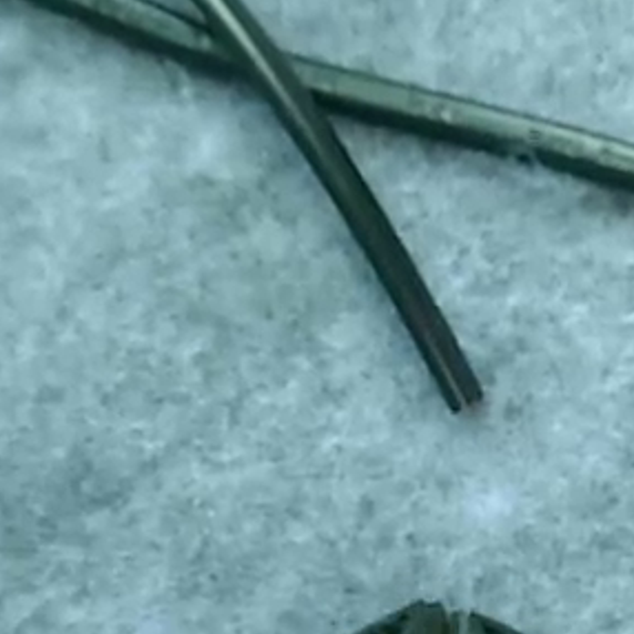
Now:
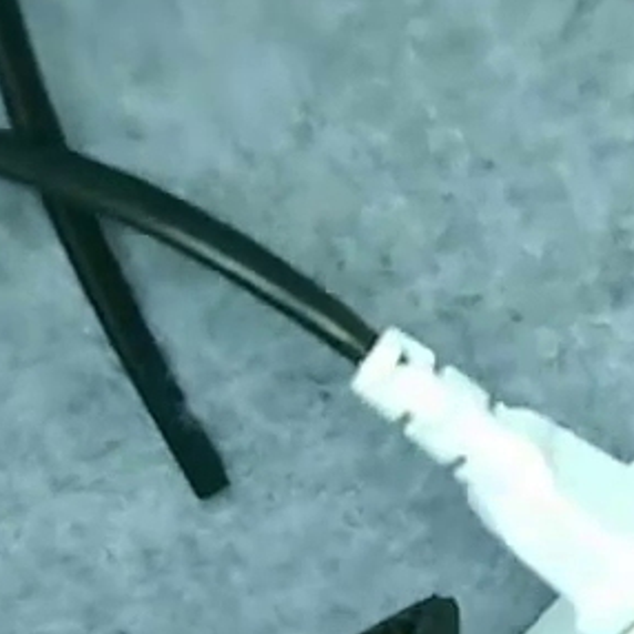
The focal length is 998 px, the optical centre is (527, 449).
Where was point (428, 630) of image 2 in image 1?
on the gripper
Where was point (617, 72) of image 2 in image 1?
out of view
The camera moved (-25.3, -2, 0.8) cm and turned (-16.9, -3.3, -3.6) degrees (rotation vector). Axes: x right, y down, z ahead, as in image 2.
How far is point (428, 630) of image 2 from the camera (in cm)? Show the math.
Match in image 1: it moves with the camera, so can't triangulate
Estimated depth ≈ 11.2 cm
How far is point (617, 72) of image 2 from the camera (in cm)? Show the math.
Match in image 1: out of view, so can't triangulate
Estimated depth ≈ 11.0 cm
